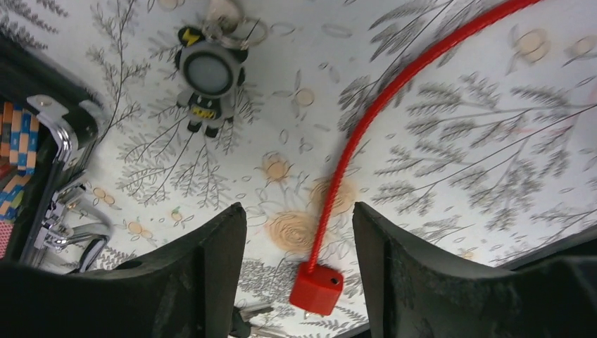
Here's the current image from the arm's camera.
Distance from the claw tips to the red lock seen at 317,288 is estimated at 3 inches.
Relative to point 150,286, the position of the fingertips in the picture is higher.
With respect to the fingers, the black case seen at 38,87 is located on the left.
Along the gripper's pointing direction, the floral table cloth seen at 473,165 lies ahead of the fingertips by 1 inch.
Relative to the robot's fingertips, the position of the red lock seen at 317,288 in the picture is lower.
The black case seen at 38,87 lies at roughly 6 inches from the camera.
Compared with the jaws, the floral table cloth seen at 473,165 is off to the right.
